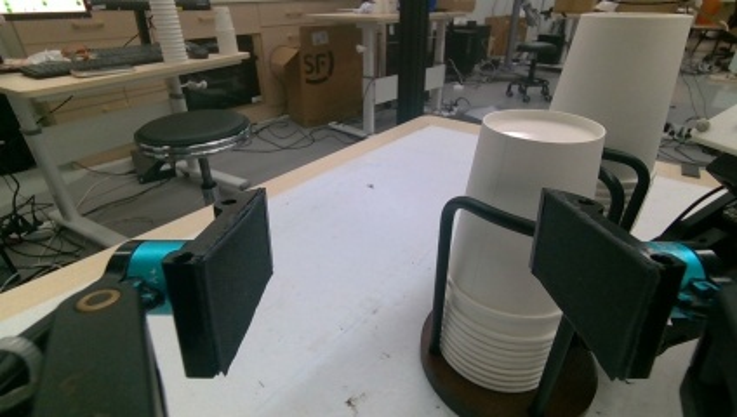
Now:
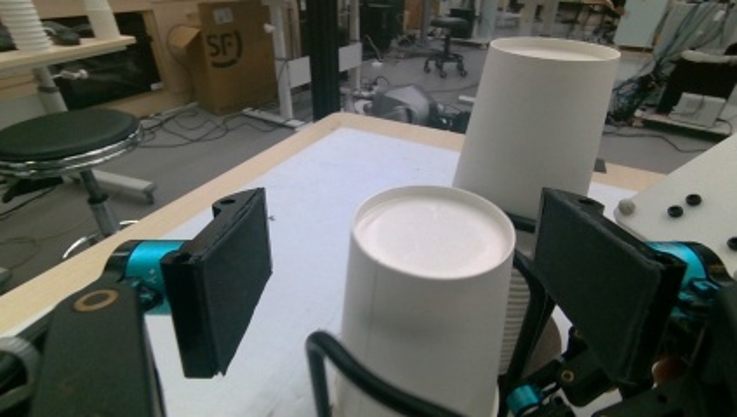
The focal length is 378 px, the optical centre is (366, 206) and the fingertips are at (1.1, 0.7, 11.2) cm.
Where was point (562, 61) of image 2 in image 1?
[643, 19]
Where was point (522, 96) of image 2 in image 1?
[604, 52]
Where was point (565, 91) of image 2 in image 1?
[641, 45]
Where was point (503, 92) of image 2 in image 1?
[588, 51]
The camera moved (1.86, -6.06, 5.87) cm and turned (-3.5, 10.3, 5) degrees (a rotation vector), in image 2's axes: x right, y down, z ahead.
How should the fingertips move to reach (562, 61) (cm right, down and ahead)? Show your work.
Same point in image 1: (643, 19)
Lens distortion: small
With the camera's turn undone = (643, 19) rotated by (3.5, -10.3, -5) degrees = (540, -9)
Shift in y = -9 − 61 = -70 px
Pixels from centre = -9 − 206 = -215 px
Depth = (focal length × move down − pixels from centre × move ahead) / shift = (378 × (-6.06) − (-215) × 5.87) / (-70) = (-2290.68 − (-1262.05)) / (-70) = -1028.63 / (-70) = 14.7 cm
Right of the camera = (x − centre x) × depth / focal length = (562 − 366) × 14.7 / 378 = 7.6 cm
Down from the camera = (y − centre y) × depth / focal length = (61 − 206) × 14.7 / 378 = -5.6 cm
Offset = (right, down, depth) − fingertips = (7.6, -5.6, 14.7) − (1.1, 0.7, 11.2) = (6.5, -6.3, 3.5) cm
Would closing now pinch that exact spot? no
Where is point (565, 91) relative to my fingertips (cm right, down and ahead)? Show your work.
Same point in image 1: (641, 45)
Lens distortion: small
With the camera's turn undone = (641, 45) rotated by (3.5, -10.3, -5) degrees = (540, 16)
Shift in y = 16 − 91 = -75 px
Pixels from centre = 16 − 206 = -190 px
Depth = (focal length × move down − pixels from centre × move ahead) / shift = (378 × (-6.06) − (-190) × 5.87) / (-75) = (-2290.68 − (-1115.3)) / (-75) = -1175.38 / (-75) = 15.7 cm
Right of the camera = (x − centre x) × depth / focal length = (565 − 366) × 15.7 / 378 = 8.3 cm
Down from the camera = (y − centre y) × depth / focal length = (91 − 206) × 15.7 / 378 = -4.8 cm
Offset = (right, down, depth) − fingertips = (8.3, -4.8, 15.7) − (1.1, 0.7, 11.2) = (7.2, -5.5, 4.5) cm
Would closing now pinch that exact spot? no
